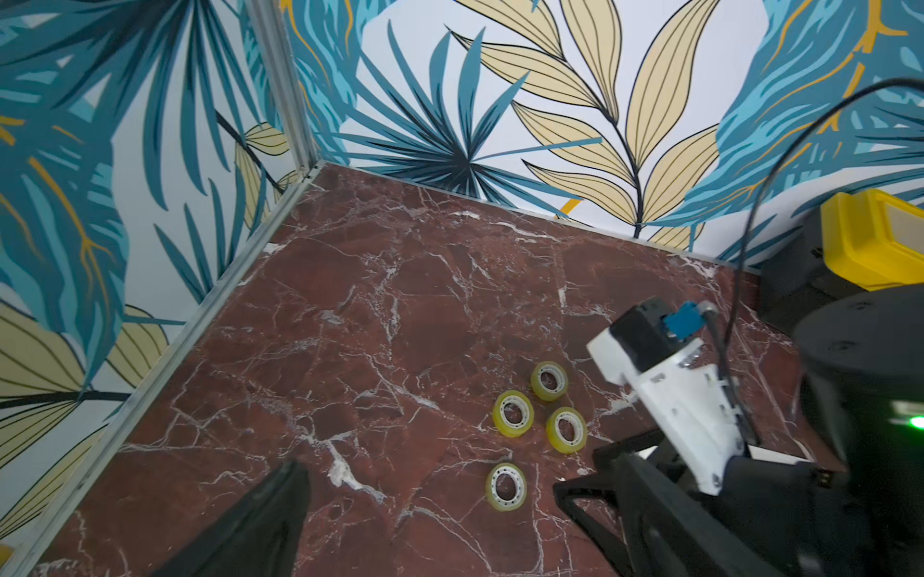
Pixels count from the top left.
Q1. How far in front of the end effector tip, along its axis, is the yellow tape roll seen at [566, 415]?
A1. 22.8 centimeters forward.

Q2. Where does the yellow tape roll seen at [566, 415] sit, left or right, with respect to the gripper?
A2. I'm going with right.

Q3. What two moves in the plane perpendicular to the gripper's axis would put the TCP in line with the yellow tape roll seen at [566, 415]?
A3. Shift 13.1 centimeters right and 22.6 centimeters down.

